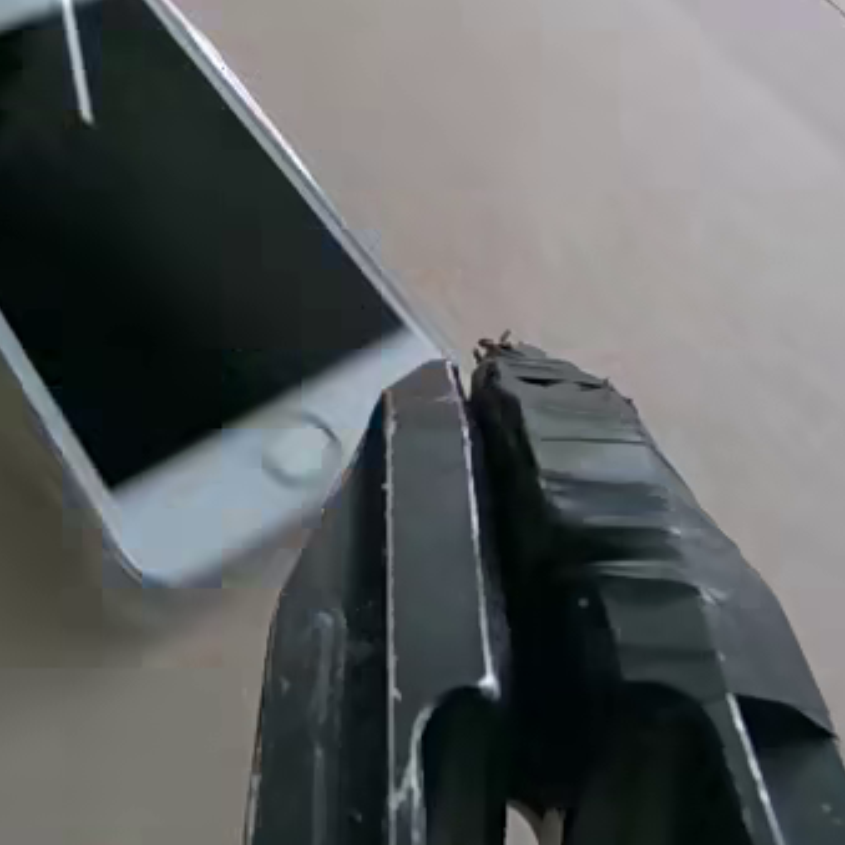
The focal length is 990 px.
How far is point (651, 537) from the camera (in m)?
0.066
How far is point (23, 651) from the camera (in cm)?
13.1
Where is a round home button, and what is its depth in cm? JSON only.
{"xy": [300, 452], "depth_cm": 15.1}
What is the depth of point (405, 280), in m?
0.169
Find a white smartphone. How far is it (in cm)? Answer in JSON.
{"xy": [195, 390], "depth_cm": 15.1}
